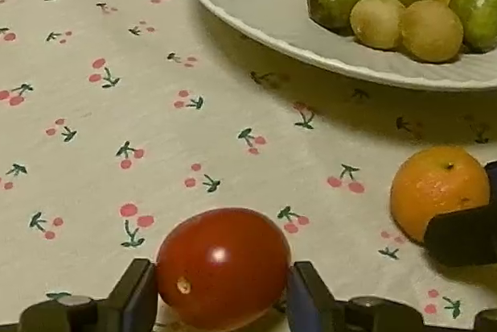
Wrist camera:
### Should a gripper that must stay clear of the orange fruit near column 442, row 178 avoid moving left from the red tomato near column 223, row 262, as seen by the camera?
no

### Assuming the lens faces south, is the red tomato near column 223, row 262 west or east of the orange fruit near column 442, row 178?
east

